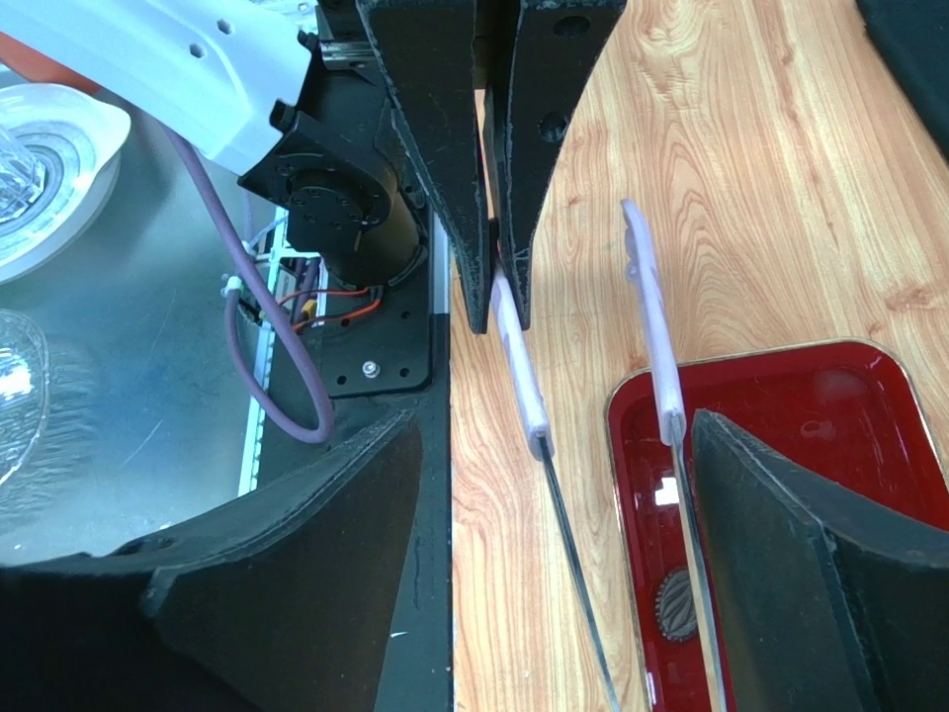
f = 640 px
1. whats the distance gripper tips -> the red tray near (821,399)
Measure in m. Just the number.
0.260
